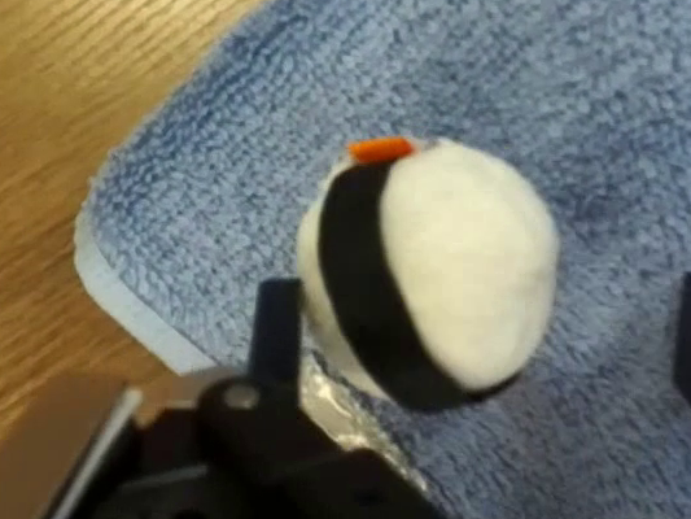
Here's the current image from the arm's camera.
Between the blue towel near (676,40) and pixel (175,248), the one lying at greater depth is pixel (175,248).
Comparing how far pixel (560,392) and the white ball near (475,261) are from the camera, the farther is pixel (560,392).
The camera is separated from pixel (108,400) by 0.12 m.
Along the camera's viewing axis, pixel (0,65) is 0.21 m out.
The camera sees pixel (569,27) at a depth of 0.17 m.
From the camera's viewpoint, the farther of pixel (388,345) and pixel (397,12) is pixel (397,12).
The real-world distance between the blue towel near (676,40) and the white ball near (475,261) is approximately 0.06 m.
